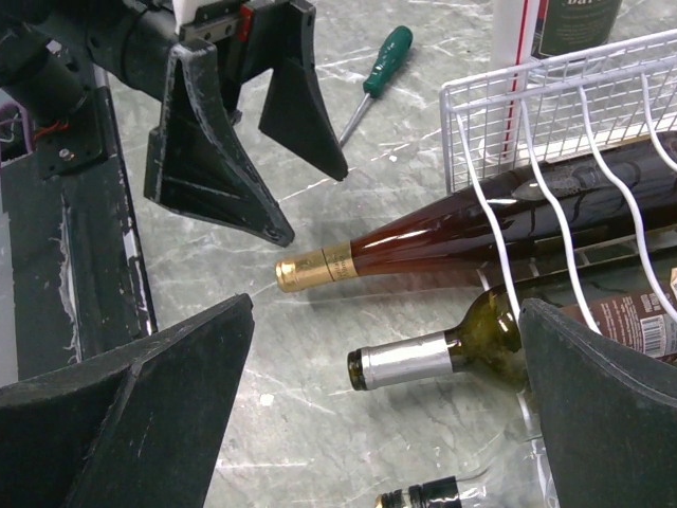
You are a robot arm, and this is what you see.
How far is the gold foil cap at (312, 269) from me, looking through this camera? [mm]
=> 351
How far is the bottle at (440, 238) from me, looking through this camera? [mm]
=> 339
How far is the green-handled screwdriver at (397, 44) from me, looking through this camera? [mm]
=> 479
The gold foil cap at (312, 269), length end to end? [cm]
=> 6
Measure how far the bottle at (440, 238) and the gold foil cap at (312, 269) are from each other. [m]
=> 0.10
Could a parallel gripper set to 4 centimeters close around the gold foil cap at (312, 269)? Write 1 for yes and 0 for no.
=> 1
